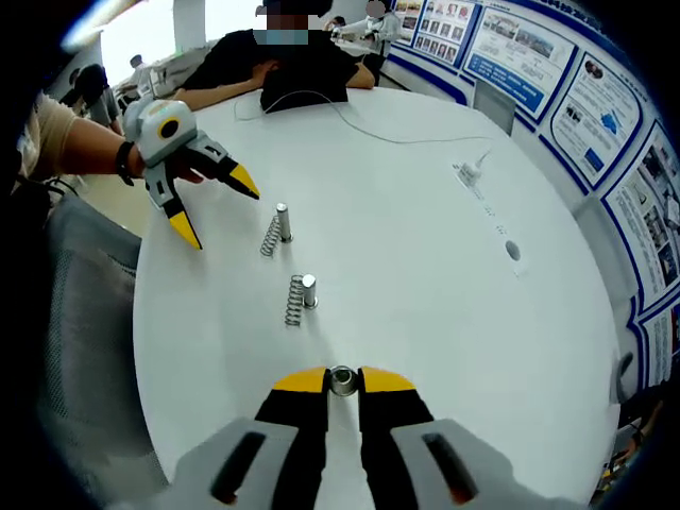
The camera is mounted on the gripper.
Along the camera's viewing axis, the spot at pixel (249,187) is 229 millimetres out.
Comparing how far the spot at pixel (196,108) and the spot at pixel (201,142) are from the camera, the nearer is the spot at pixel (201,142).
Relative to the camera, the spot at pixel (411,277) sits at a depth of 263 millimetres.
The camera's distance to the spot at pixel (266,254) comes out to 251 millimetres.
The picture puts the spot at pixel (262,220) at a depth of 274 millimetres.
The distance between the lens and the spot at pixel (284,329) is 215 millimetres.
